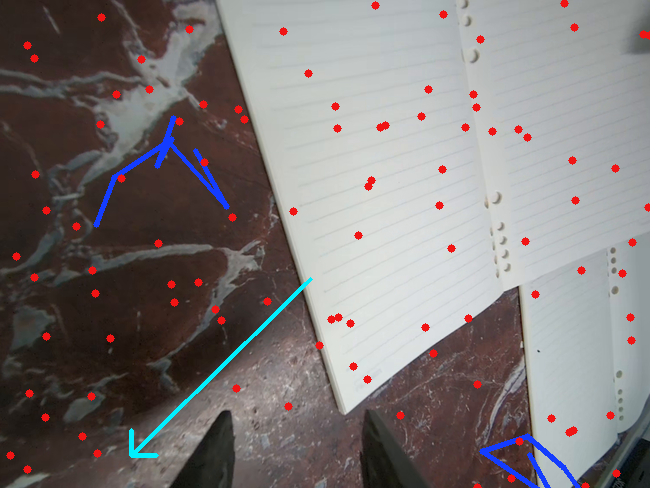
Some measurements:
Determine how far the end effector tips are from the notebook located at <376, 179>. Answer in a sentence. The gap between the jaw tips and the notebook located at <376, 179> is about 0.116 metres.
